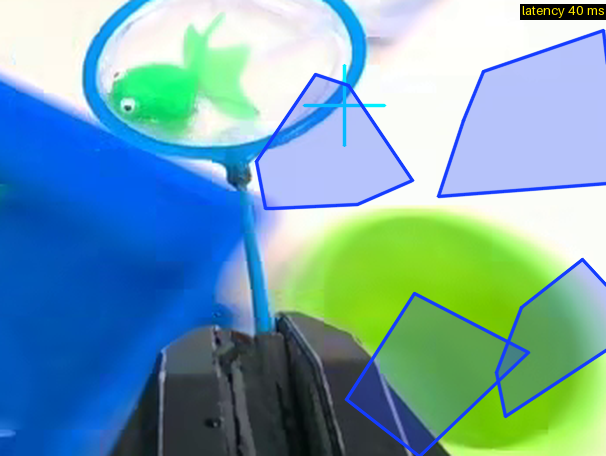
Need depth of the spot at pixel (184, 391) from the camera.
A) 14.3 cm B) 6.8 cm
B)
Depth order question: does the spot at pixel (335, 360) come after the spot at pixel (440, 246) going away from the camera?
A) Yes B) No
B)
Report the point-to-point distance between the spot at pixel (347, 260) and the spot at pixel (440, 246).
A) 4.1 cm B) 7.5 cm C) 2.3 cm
A)
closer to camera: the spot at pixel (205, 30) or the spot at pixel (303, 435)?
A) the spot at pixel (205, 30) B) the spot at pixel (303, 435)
B)
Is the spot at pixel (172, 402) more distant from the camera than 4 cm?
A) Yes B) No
A)
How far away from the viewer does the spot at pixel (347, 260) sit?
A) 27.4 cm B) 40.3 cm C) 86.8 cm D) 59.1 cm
A)
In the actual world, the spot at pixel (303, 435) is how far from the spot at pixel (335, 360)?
0.9 cm
